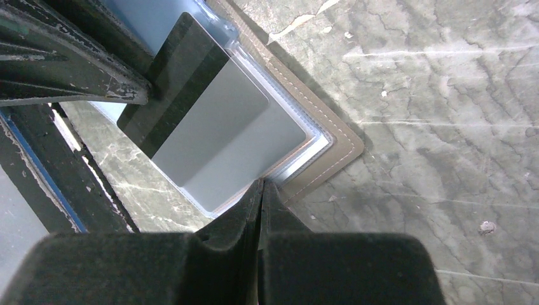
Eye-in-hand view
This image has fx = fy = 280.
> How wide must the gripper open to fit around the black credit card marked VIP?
Just about 1.2in.
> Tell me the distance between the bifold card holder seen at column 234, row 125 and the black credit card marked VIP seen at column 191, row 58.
roughly 1.5in
